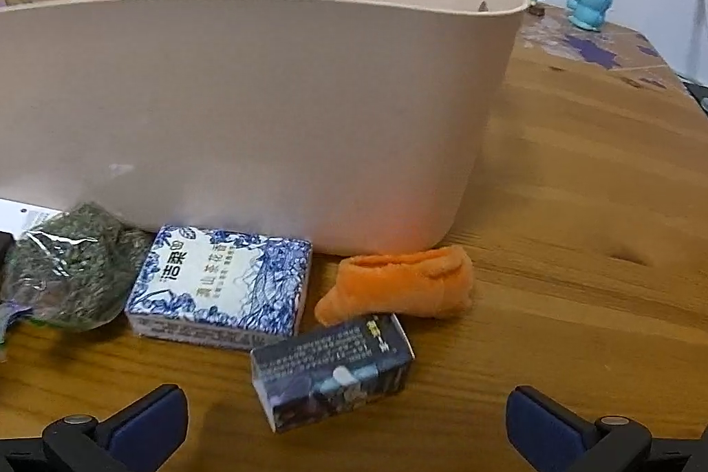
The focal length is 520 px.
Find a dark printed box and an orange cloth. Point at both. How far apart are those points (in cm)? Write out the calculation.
Dark printed box: at (320, 373), depth ≈ 16.0 cm
Orange cloth: at (424, 283), depth ≈ 18.0 cm
Gap in the image plane ≈ 4.5 cm
Depth gap = 18.0 - 16.0 = 2.0 cm
Straight-line distance = √(gap in the image plane² + depth gap²) = √(4.5² + 2.0²) = 4.9 cm
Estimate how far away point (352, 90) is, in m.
0.153
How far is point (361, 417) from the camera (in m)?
0.175
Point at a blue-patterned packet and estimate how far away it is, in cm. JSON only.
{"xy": [206, 287], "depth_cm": 18.0}
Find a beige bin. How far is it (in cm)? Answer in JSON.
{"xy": [286, 73], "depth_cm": 14.8}
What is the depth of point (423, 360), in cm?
19.4
